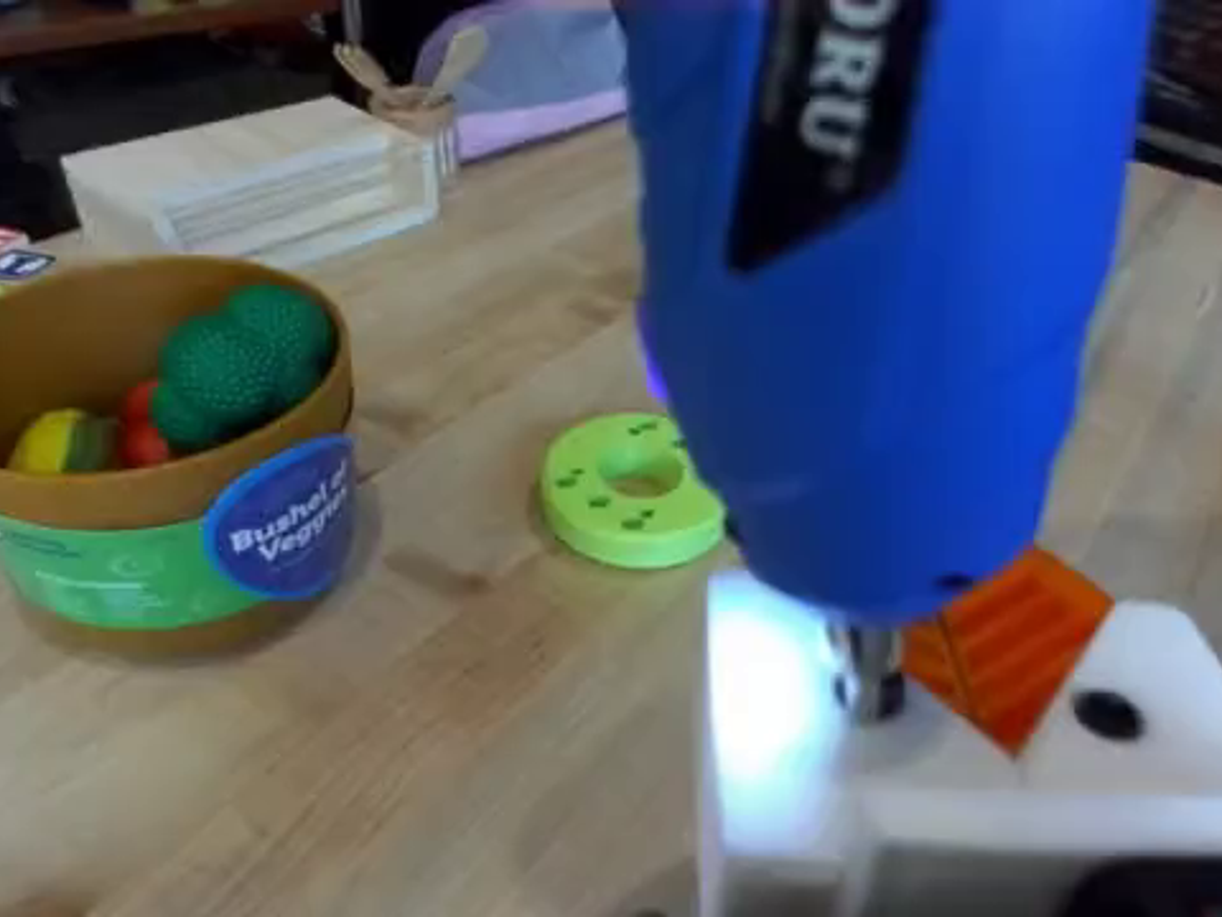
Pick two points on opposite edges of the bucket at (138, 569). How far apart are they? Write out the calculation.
True span ≈ 15.6 cm
Edge pixels: (122, 264), (131, 656)
Apparent span = √((131 - 122)² + (656 - 264)²) = 392 px
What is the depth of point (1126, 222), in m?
0.731
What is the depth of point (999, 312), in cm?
7.1
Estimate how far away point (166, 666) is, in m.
0.347
